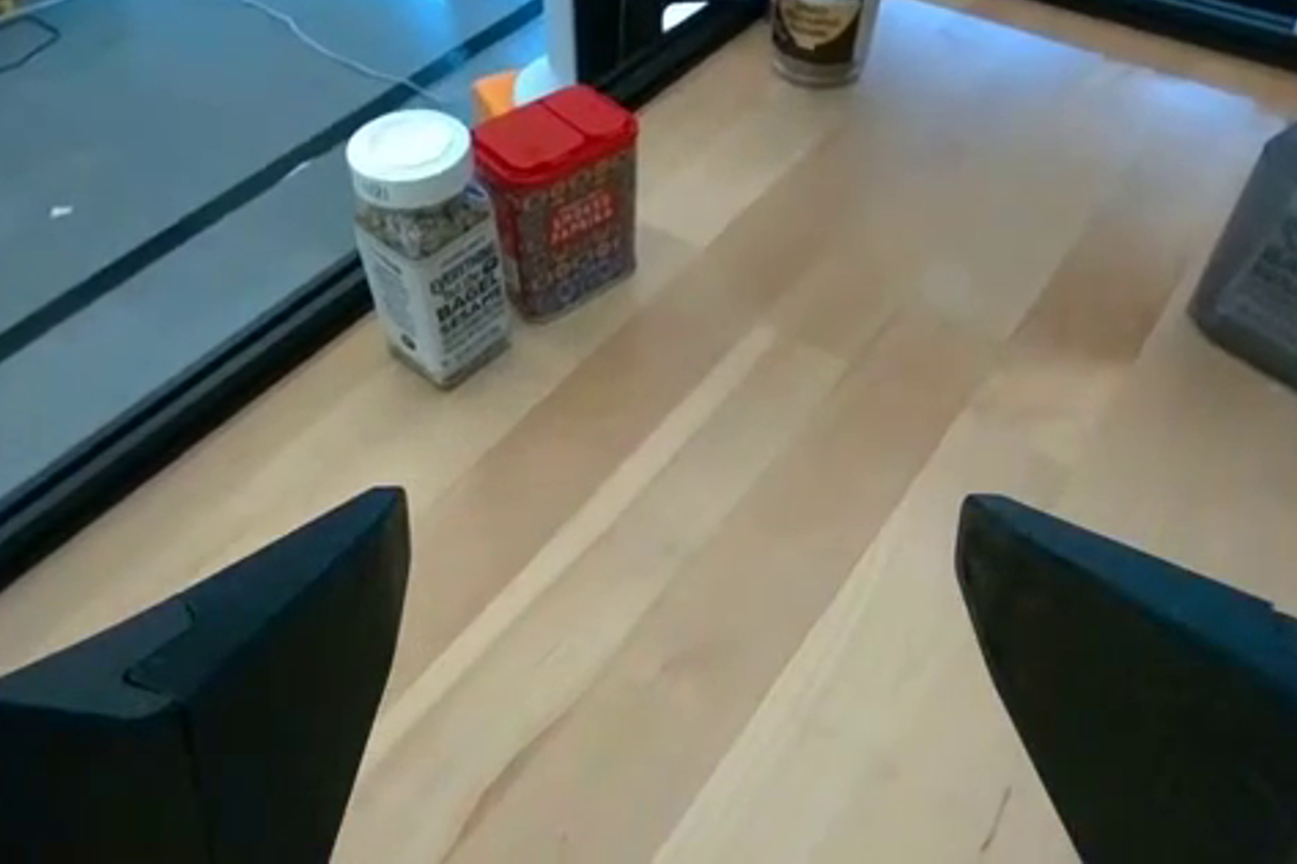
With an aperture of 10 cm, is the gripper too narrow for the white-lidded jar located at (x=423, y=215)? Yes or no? No.
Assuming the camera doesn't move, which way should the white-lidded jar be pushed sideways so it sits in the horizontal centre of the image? Right.
